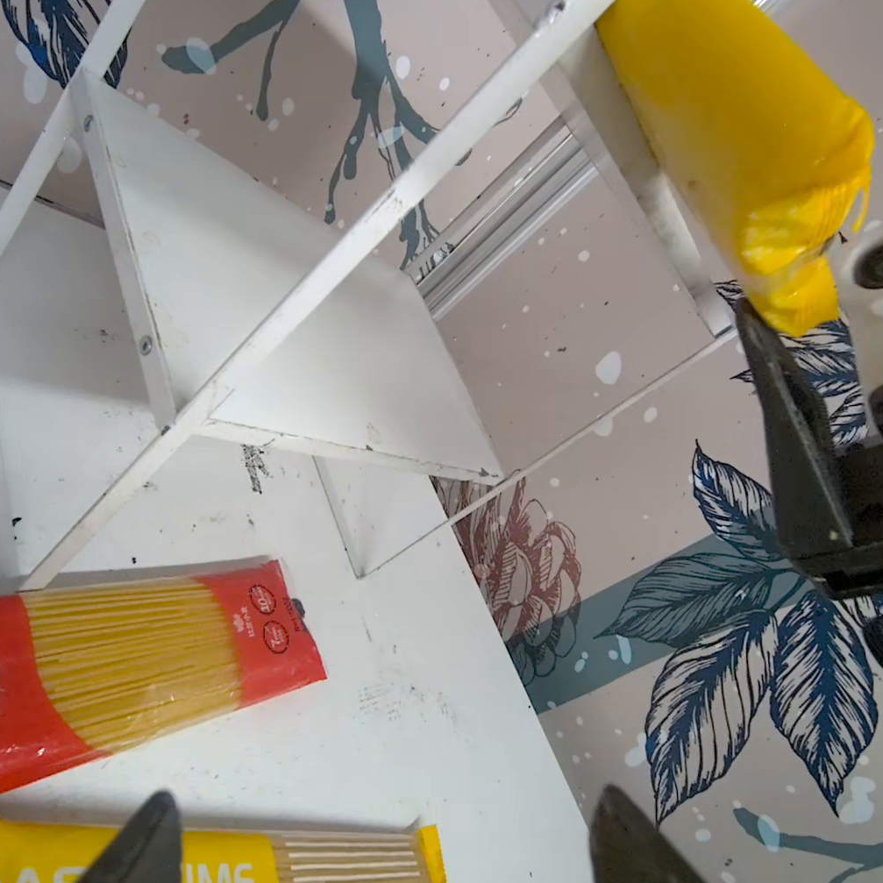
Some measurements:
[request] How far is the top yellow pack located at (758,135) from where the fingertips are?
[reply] 0.15 meters
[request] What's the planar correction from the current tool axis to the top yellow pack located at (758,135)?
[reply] 0.08 meters right and 0.09 meters up
